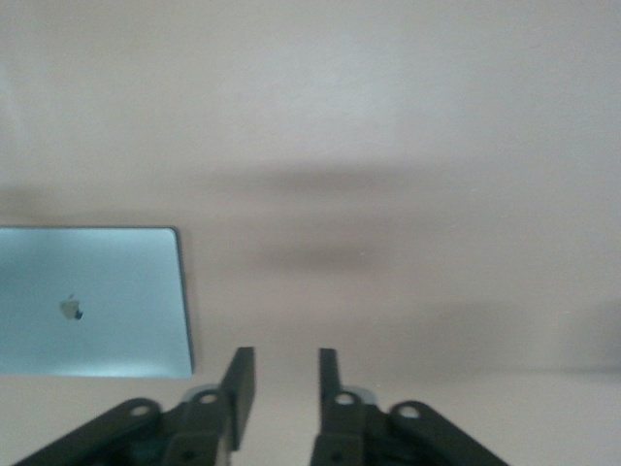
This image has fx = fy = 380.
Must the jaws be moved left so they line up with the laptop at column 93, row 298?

Yes

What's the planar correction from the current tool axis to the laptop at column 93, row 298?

Shift 26.7 centimetres to the left and 5.8 centimetres down.

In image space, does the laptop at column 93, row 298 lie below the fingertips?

No.

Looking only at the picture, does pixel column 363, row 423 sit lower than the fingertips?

Yes.

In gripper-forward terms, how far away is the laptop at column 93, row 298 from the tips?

It's 31.2 centimetres.

